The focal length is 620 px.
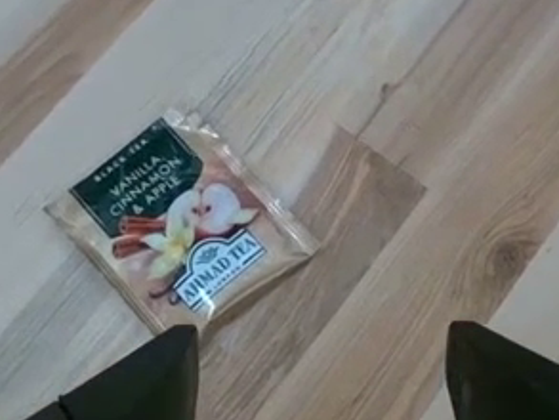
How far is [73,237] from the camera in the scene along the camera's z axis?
22.1 cm

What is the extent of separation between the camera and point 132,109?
0.775 feet

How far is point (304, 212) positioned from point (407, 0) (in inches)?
3.77

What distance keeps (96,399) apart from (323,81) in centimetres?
18.4

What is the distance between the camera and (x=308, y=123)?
0.767ft

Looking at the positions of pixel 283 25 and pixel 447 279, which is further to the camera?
pixel 283 25

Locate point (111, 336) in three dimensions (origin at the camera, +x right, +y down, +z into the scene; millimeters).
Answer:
(-58, 44, 211)

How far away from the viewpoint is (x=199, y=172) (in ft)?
0.740

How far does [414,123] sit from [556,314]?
0.277 feet

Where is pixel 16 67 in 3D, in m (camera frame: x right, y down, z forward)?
(-0.103, -0.055, 0.242)

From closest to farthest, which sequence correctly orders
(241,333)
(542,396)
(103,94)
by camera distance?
(542,396), (241,333), (103,94)

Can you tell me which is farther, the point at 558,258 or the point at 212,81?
the point at 212,81

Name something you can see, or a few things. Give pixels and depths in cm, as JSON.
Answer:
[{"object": "beige sachet", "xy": [182, 226], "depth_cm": 21.8}]

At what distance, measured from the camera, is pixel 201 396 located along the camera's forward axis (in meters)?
0.206

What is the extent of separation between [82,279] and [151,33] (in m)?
0.100

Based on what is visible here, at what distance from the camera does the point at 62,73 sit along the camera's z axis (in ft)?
0.791

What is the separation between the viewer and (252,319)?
213mm

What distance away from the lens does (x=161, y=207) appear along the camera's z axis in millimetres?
221
